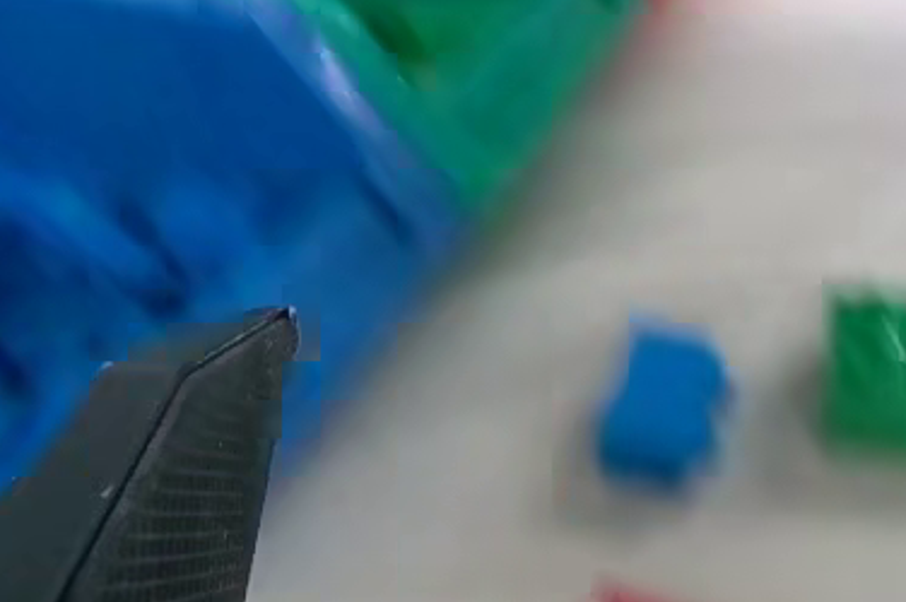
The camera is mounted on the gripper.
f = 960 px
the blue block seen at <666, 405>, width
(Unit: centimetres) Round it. 2 cm
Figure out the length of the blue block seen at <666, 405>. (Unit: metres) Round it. 0.04 m
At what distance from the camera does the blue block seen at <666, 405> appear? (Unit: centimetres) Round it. 20 cm
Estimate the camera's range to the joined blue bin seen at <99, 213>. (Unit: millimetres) 245 mm
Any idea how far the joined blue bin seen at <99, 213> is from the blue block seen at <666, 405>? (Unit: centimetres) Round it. 15 cm
